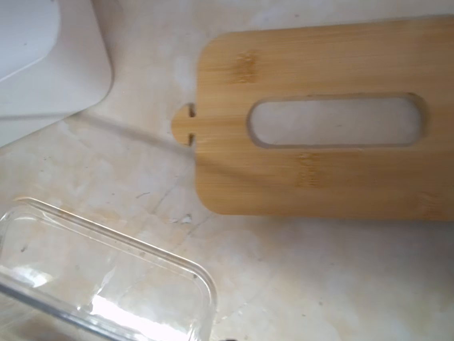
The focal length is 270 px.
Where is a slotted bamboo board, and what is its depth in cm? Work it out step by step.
Position in the image: (428, 61)
Endpoints: (350, 25), (350, 217)
Size in the image = 217 - 25 = 192 px
True size ≈ 11.4 cm
Distance = focal length × true size / size in the image = 270 × 11.4 / 192 = 16.0 cm
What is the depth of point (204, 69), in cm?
18.2
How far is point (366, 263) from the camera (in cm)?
16.8
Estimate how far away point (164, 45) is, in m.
0.189
